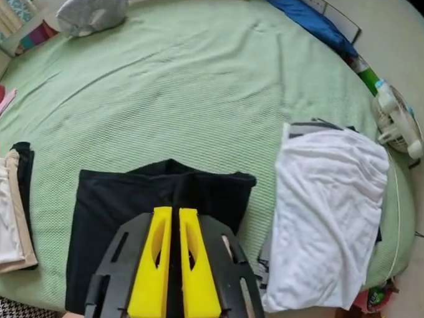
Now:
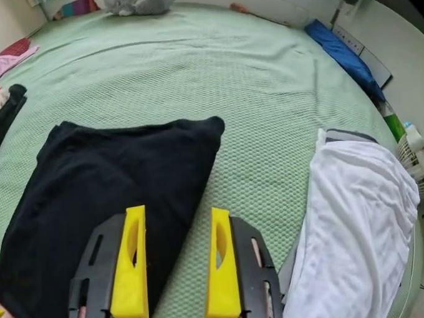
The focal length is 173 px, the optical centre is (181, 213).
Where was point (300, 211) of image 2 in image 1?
[273, 200]
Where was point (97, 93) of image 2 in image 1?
[98, 137]
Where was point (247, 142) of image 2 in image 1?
[224, 157]
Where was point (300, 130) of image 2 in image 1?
[267, 131]
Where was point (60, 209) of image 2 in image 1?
[107, 238]
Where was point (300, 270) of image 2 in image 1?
[276, 243]
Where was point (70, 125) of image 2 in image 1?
[88, 172]
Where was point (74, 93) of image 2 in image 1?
[77, 140]
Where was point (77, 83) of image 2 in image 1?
[75, 130]
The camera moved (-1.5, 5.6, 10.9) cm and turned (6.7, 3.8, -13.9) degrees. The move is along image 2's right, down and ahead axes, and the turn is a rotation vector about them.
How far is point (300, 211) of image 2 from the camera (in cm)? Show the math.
Match in image 1: (273, 200)
Lens distortion: too large to triangulate
Depth by eye ≈ 21.3 cm
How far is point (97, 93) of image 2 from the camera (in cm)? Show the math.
Match in image 1: (98, 137)
Lens distortion: too large to triangulate
Depth by eye ≈ 28.7 cm
